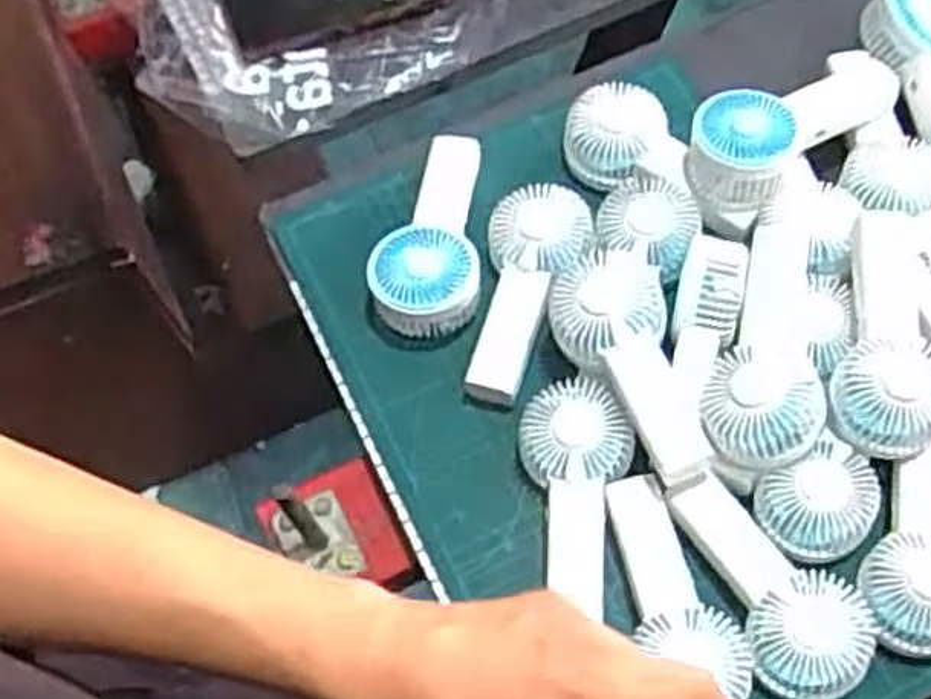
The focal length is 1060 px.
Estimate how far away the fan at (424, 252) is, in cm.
66.4
